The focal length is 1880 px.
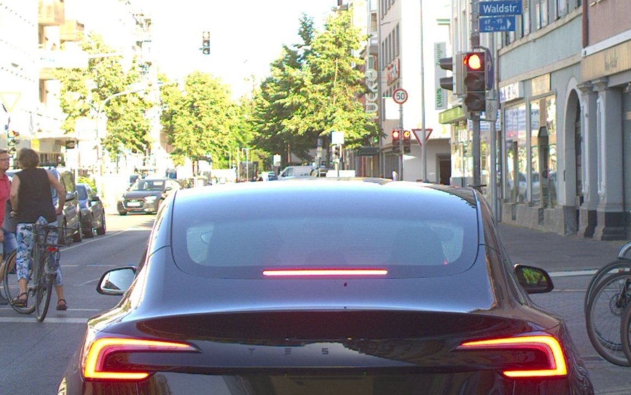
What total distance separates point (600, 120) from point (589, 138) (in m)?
3.66

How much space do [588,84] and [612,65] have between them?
3.76 metres

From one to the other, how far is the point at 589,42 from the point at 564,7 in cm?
358

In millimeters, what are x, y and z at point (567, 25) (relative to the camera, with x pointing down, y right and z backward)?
(-4054, 5994, -44619)

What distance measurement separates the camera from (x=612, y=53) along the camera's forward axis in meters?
38.1

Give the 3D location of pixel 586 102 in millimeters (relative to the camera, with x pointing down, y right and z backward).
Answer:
(-2126, 6140, -42517)

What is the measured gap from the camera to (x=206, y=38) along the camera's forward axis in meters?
64.5

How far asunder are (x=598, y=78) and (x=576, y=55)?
3.12 metres

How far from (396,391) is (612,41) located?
33.8 metres

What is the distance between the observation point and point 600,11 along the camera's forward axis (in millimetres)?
39942

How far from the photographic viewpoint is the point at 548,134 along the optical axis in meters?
48.7

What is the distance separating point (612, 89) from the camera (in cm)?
3883

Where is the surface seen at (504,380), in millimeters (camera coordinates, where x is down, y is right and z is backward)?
(553, 575, -5718)

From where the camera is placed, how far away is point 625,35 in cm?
3701

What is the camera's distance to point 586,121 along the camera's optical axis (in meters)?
42.8

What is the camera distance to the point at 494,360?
585cm

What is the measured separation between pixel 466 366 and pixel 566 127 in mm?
43525

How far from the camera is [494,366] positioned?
5823 millimetres
